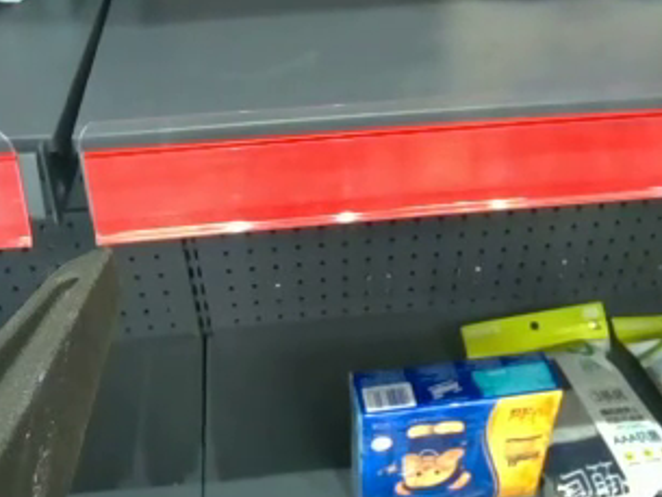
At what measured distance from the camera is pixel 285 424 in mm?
688

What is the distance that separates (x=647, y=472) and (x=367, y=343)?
1.013ft

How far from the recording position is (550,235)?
773 mm

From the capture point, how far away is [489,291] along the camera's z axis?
811 mm

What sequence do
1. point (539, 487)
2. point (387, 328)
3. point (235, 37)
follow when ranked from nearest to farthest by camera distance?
point (235, 37), point (539, 487), point (387, 328)

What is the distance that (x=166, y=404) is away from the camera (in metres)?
0.710

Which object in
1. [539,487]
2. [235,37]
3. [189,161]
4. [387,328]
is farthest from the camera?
[387,328]

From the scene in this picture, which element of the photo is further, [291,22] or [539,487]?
[539,487]

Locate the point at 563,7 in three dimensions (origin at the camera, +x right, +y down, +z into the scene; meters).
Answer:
(0.136, -0.139, 0.417)

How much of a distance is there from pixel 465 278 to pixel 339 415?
22.1cm

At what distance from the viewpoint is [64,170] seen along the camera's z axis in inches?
12.22

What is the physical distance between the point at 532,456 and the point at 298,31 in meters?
0.395

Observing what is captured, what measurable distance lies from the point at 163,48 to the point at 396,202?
154 mm

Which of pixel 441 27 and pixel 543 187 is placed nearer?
pixel 543 187

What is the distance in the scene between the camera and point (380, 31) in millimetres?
391

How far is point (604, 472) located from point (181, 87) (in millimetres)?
491

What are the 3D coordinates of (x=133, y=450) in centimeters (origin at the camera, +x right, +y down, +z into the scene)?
(-19.0, 19.6, 66.6)

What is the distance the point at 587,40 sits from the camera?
376 millimetres

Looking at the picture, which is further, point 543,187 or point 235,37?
point 235,37

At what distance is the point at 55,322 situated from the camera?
104mm

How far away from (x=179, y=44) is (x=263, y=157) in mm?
111

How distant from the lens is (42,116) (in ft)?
1.031

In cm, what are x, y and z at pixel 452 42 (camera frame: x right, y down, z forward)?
(6.4, -10.7, 37.7)
